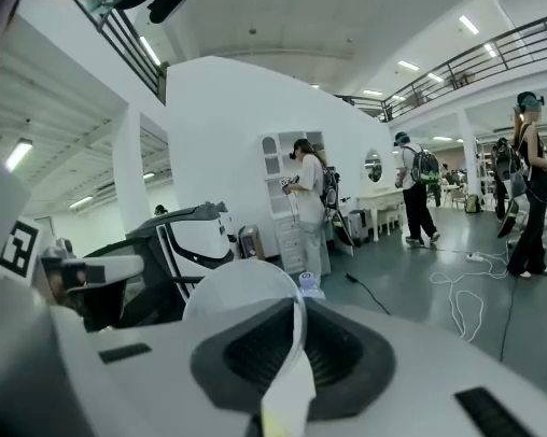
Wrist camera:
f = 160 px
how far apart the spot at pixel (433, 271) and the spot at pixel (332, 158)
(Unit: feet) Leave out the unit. 7
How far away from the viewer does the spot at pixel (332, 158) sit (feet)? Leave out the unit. 8
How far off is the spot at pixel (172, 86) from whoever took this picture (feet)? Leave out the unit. 7
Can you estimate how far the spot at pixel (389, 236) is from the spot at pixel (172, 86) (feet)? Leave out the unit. 14
